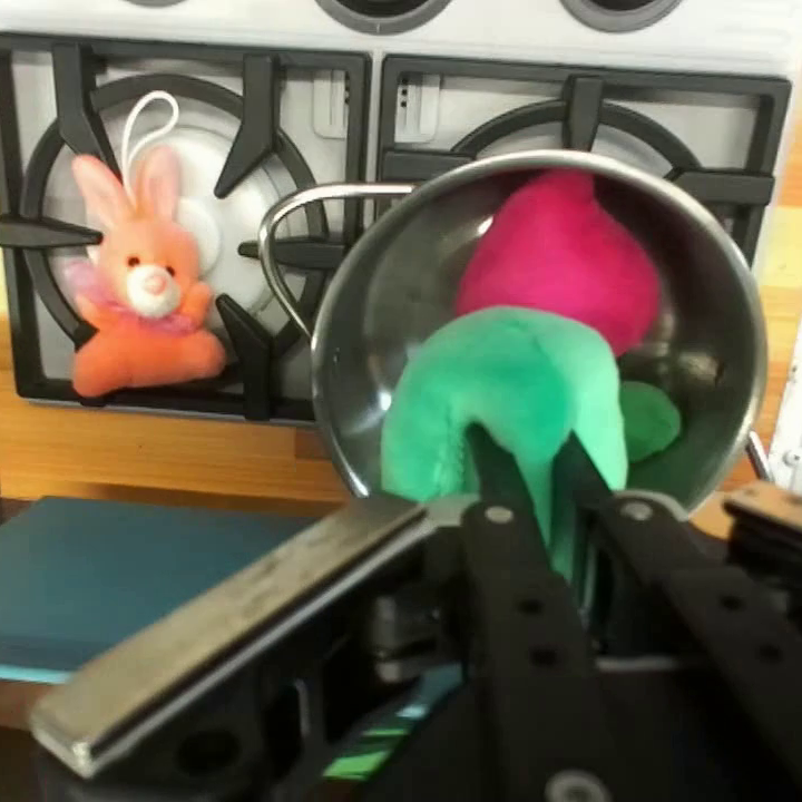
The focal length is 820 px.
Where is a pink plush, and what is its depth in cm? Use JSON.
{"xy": [554, 261], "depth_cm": 23.8}
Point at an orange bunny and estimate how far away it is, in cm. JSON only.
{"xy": [143, 289], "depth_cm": 28.3}
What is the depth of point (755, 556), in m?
0.119
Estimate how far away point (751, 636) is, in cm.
9.2
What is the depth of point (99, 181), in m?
0.291
